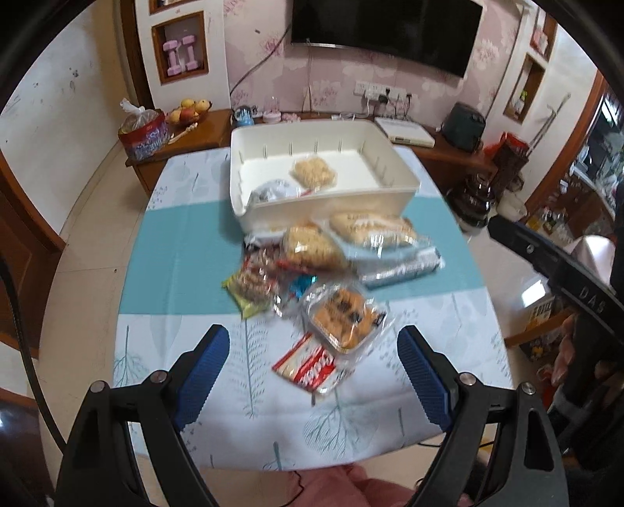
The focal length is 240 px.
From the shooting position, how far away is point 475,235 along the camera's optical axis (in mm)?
1360

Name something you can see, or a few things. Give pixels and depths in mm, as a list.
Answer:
- small silvery packet (275, 191): 388 mm
- counter (179, 249): 397 mm
- red-and-white wafer pack (308, 366): 301 mm
- green wrapper (249, 290): 326 mm
- silver-wrapped roll (397, 269): 357 mm
- square crumbly cake pack (314, 173): 466 mm

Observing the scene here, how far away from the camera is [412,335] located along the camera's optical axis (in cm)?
9.8

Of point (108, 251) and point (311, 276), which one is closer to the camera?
point (311, 276)

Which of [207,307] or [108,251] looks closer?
[207,307]

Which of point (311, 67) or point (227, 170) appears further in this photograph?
point (311, 67)

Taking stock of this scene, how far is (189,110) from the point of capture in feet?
2.943

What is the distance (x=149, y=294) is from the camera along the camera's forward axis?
0.348 metres

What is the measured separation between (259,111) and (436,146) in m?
1.125

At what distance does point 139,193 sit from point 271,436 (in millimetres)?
1816

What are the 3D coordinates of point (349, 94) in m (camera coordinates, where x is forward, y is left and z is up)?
(1.204, -0.239, 1.052)

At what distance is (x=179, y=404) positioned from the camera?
0.064 meters

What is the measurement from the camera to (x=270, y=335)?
33.4 centimetres

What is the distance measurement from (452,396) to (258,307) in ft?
0.996

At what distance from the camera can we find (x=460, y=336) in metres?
0.338

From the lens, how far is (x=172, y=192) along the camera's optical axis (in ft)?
1.548

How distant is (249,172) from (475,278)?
1.744 feet

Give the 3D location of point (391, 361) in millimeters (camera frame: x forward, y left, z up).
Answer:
(318, -118, -143)
